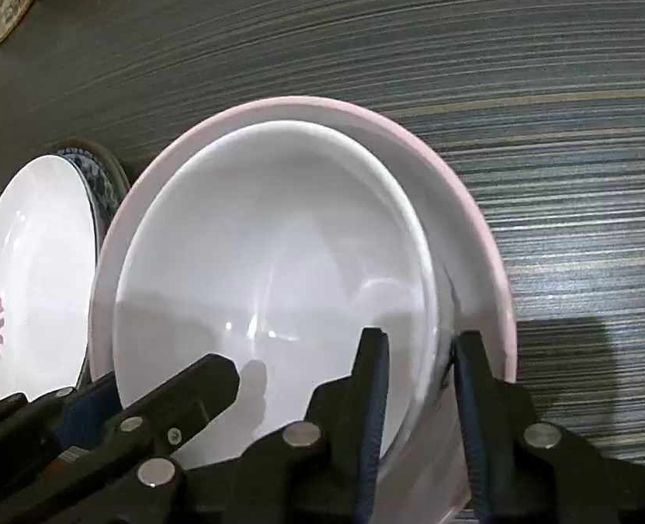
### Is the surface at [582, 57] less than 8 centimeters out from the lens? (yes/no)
No.

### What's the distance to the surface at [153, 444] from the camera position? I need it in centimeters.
10.8 centimeters.

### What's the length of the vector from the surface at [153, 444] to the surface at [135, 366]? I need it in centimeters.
6.2 centimeters.

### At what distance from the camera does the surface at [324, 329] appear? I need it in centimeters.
17.5 centimeters.

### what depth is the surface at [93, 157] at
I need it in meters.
0.273 meters.

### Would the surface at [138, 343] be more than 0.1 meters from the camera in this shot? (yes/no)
Yes.

